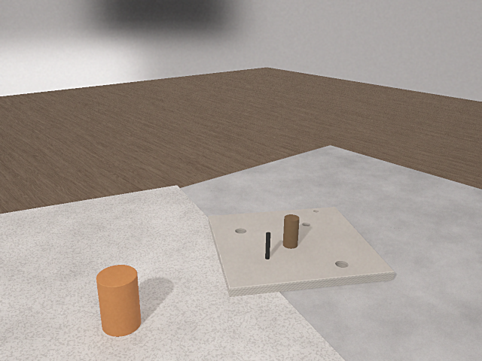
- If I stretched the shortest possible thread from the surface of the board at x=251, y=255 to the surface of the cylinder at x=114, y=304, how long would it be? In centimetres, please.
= 8.0
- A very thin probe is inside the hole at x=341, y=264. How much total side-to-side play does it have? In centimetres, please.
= 1.3
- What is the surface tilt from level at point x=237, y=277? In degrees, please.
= 0
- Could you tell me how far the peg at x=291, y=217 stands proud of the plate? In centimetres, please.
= 3.2
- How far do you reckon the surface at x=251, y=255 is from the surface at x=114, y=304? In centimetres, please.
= 15.7
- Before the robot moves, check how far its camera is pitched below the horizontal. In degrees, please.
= 21
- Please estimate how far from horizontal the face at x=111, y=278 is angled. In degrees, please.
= 0
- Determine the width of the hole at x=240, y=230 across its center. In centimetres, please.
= 1.3
